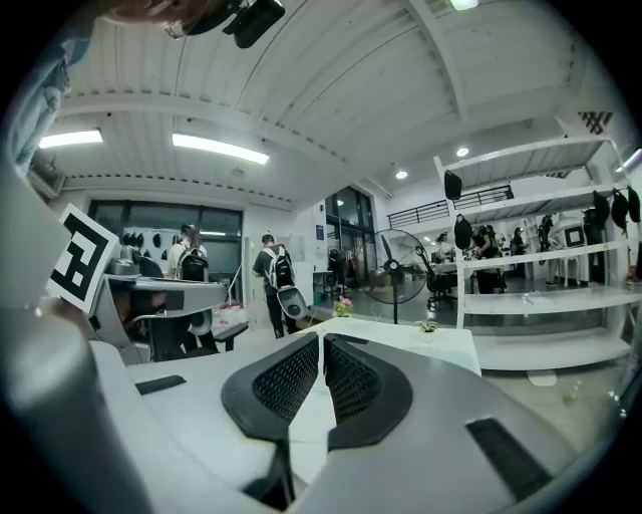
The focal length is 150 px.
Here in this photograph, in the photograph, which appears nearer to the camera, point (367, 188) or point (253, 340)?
point (253, 340)

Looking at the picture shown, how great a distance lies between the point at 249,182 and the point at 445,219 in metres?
7.162

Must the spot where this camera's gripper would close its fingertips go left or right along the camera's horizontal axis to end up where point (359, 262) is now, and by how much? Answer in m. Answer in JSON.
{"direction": "right", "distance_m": 0.415}

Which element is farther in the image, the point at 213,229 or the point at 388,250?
the point at 213,229

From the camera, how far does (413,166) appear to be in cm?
501.0

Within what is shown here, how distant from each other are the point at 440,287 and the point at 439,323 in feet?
2.984

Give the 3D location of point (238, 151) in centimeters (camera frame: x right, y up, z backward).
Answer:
(-98.1, 128.1, -141.8)

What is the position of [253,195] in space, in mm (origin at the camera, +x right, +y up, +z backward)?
(-1548, 1469, -3098)

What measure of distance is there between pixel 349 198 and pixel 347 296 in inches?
165.90

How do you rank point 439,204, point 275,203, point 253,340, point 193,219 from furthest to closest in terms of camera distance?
point 439,204, point 275,203, point 193,219, point 253,340

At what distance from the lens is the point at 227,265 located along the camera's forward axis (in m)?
2.940

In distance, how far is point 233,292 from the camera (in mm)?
2933

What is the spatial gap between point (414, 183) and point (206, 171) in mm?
7877

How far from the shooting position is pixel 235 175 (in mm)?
1830

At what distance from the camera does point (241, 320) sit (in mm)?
2433

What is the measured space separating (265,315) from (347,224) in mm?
4413

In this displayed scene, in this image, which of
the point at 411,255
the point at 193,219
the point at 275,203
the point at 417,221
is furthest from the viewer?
the point at 417,221

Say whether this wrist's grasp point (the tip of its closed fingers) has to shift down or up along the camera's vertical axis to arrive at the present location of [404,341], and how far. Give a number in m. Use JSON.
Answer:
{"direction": "down", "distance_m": 0.260}

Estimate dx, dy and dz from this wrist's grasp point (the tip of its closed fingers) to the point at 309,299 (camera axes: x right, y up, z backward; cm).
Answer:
(-27.3, -82.3, -321.0)

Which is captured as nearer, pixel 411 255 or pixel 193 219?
pixel 411 255

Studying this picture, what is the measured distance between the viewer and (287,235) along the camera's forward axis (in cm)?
328.9

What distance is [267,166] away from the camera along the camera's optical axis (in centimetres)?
228.5

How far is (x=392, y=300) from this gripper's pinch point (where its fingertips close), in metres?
1.629

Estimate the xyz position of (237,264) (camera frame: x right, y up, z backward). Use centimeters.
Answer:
(-185.9, -9.0, -307.7)

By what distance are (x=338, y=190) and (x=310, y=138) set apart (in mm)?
1204

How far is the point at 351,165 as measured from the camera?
2.387m

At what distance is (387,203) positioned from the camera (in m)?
7.282
